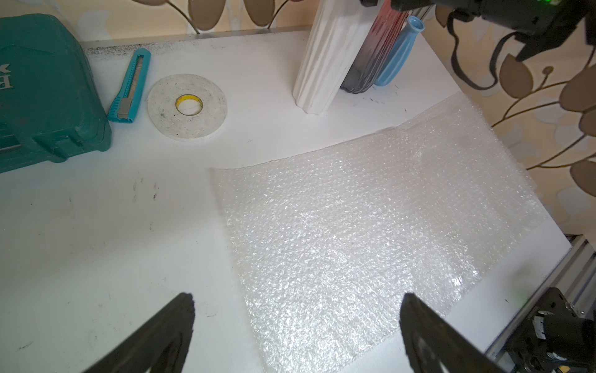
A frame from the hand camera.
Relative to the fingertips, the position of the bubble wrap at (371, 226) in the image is higher.
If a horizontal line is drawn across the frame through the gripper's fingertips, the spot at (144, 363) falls below it.
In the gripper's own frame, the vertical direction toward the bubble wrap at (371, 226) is down.
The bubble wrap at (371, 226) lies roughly 302 millimeters from the fingertips.
